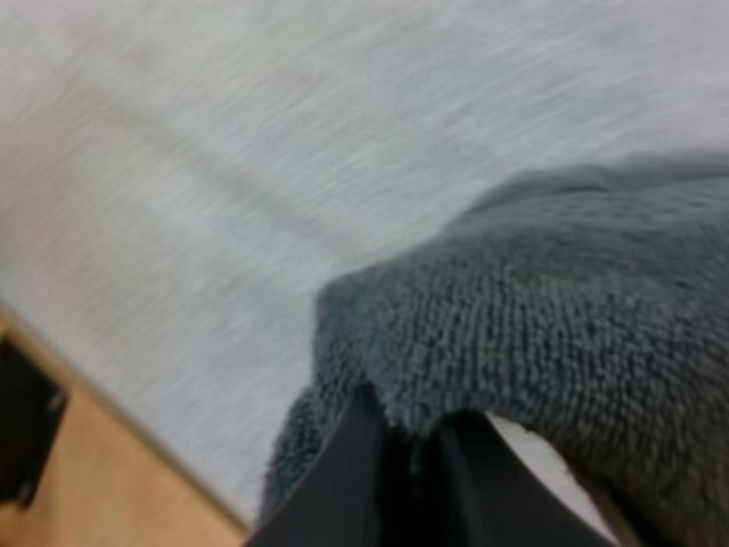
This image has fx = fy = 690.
What's the camera depth reading for the point at (x=235, y=409)?
346 mm
Need depth of the point at (x=116, y=133) from the camera.
397 mm
What's the z-distance of the wooden table at (x=103, y=467) from the camera?
392 mm
I want to know how far the point at (x=510, y=215) is from the camera.
270 mm
how far away is the point at (x=90, y=319) from the camera in this shot
404 mm
How far from the point at (x=510, y=215) is the wooden table at (x=103, y=467)?
271 mm
